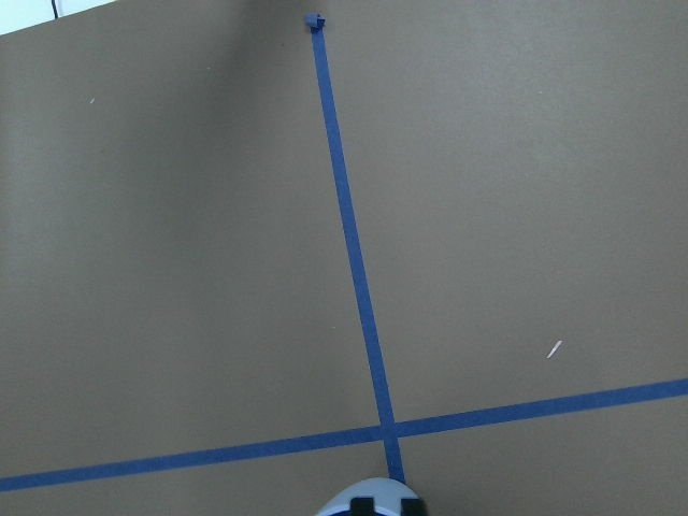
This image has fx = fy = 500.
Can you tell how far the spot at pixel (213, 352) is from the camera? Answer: about 37 centimeters
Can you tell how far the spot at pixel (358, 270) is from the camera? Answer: about 37 centimeters
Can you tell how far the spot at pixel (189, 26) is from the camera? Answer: about 43 centimeters
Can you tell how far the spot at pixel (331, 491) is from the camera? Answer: about 34 centimeters
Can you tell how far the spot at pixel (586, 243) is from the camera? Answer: about 34 centimeters
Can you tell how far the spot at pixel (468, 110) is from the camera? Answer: about 37 centimeters
